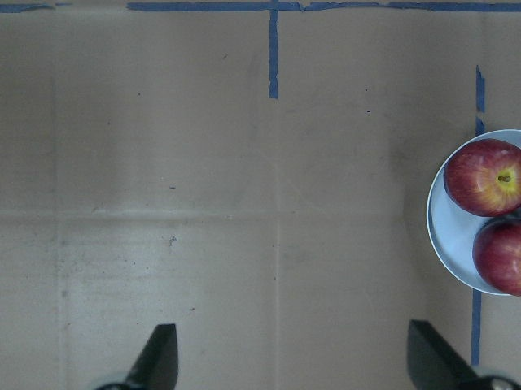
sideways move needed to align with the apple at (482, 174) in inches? right by 7.7
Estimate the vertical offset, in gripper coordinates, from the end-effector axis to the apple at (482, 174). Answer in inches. up by 2.3
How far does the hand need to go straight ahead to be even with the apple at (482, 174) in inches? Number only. 8.0
